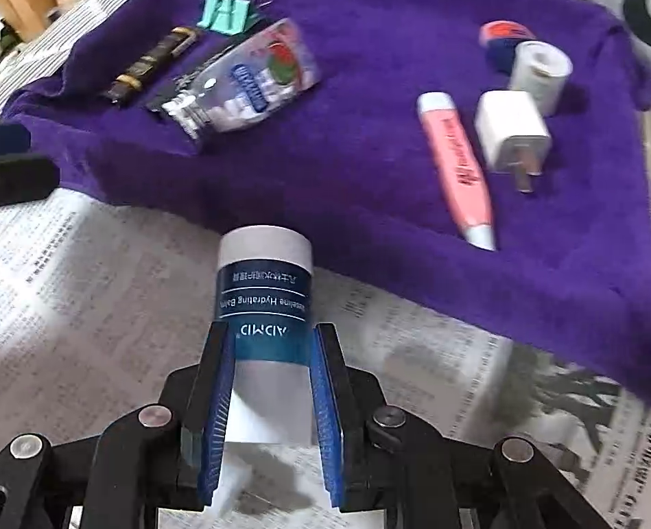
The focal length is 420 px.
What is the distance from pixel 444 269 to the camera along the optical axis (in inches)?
5.48

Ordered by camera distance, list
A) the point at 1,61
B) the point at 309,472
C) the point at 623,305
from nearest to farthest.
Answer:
1. the point at 623,305
2. the point at 309,472
3. the point at 1,61

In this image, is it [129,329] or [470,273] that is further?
[129,329]

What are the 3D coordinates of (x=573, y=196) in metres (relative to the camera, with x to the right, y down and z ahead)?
(0.119, -0.029, 0.175)

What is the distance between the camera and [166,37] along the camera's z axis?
0.24 metres

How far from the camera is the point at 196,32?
248 mm

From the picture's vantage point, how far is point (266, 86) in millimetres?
194

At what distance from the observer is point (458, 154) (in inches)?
6.95

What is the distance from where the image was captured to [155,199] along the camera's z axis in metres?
0.18

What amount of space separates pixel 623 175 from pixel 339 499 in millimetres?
168

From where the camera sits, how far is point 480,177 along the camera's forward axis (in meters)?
0.17

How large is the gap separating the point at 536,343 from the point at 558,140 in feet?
0.36

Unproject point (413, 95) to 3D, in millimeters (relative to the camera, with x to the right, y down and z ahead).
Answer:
(49, -89, 210)

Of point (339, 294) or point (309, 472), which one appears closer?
point (309, 472)

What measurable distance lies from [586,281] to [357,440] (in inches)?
3.90

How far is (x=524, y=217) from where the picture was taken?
6.80 inches

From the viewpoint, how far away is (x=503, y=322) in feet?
0.49

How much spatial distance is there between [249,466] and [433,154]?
15.7cm

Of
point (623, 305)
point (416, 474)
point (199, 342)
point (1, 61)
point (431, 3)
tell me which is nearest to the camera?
point (416, 474)

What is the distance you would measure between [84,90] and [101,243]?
114mm

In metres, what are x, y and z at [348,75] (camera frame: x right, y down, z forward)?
(0.015, -0.106, 0.221)

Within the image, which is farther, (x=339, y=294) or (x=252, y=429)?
(x=339, y=294)

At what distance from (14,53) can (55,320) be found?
98.2 cm
